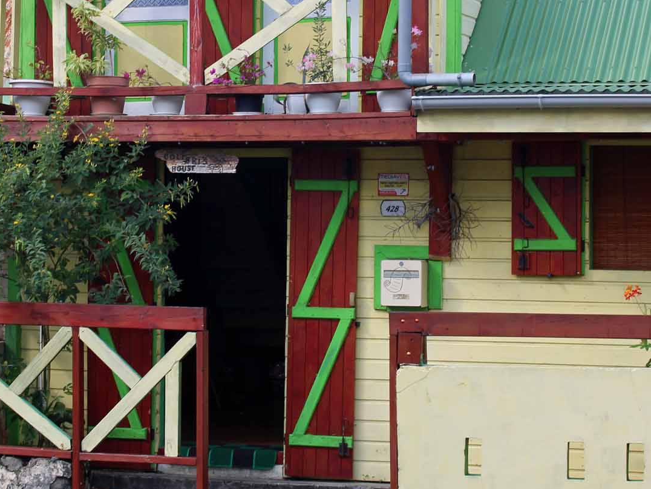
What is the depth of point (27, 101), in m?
10.148
